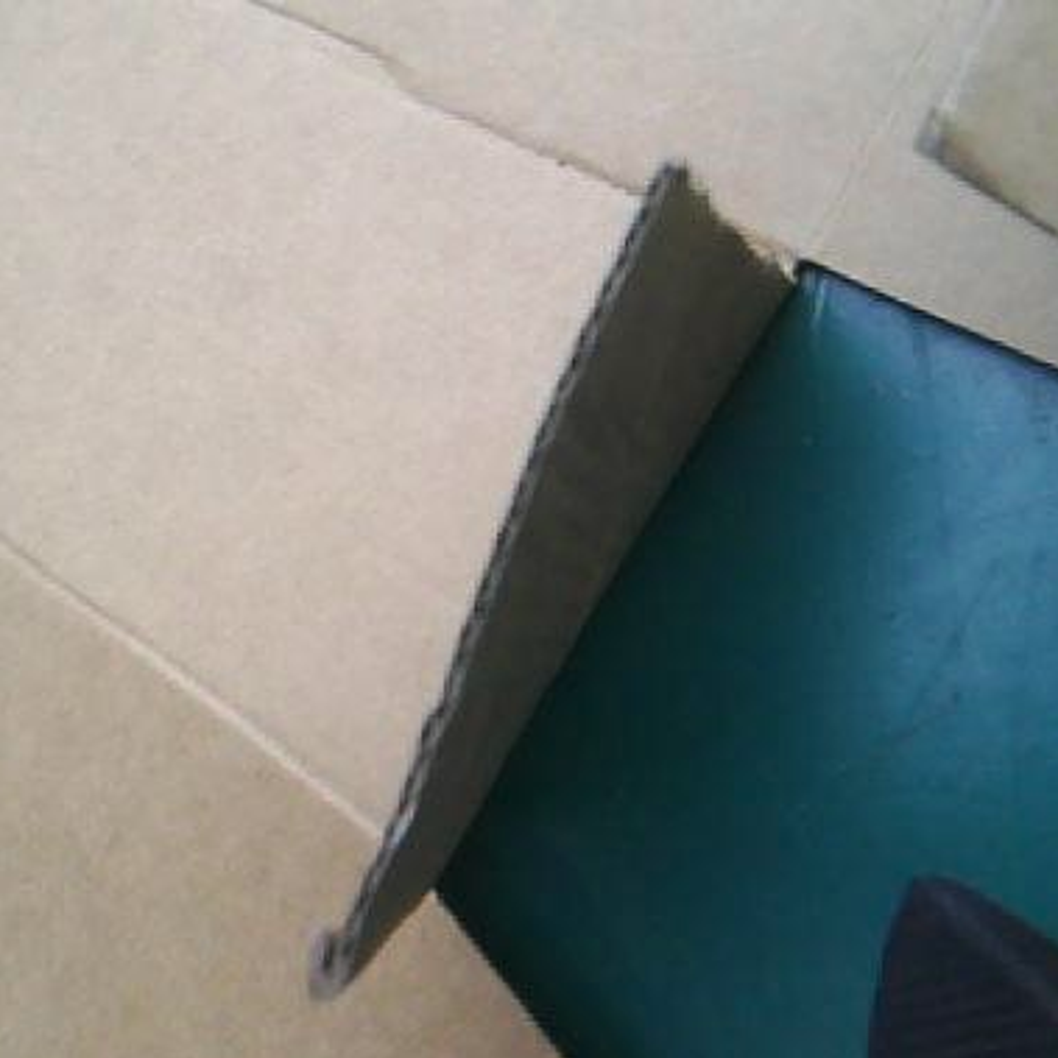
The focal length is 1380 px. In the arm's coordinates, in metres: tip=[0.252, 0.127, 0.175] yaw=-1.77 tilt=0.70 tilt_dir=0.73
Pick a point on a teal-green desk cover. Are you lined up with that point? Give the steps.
Teal-green desk cover: at (930, 621)
Spot straight below the gripper: (722, 856)
Error right in the image ≈ 0.027 m
Error up in the image ≈ 0.033 m
Image right, in the arm's axes = (cos(yaw), sin(yaw)) = (cos(-1.77), sin(-1.77)) = (-0.198, -0.980)
Image up, in the arm's axes = (-sin(yaw), cos(yaw)) = (0.980, -0.198)
Move = error right × image right + error up × image up = 0.027 × (-0.198, -0.980) + 0.033 × (0.980, -0.198) = (0.027, -0.033) m
New position = tip + move = (0.252, 0.127) + (0.027, -0.033) = (0.279, 0.094) m
Distance to move = √(0.027² + (-0.033)²) = 0.043 m
Lined up (within 0.02 m)? 0.043 ≥ 0.02, so no
